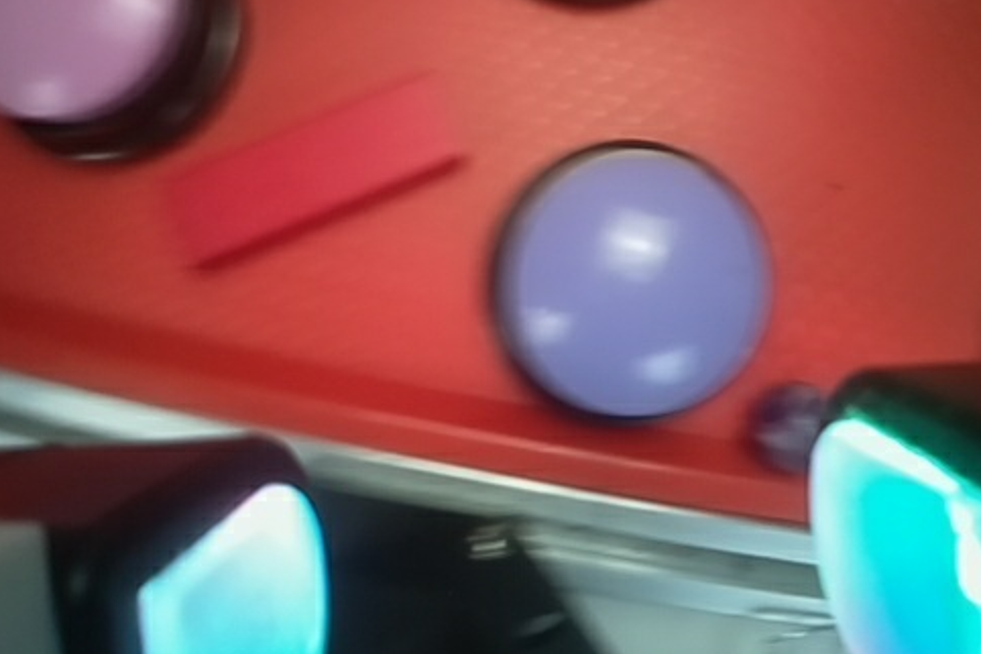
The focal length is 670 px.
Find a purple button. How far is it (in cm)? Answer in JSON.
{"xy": [633, 274], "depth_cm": 18.4}
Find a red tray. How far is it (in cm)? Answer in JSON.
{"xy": [890, 102], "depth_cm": 23.1}
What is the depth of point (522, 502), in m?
0.204
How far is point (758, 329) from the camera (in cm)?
19.1
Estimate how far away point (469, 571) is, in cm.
18.8
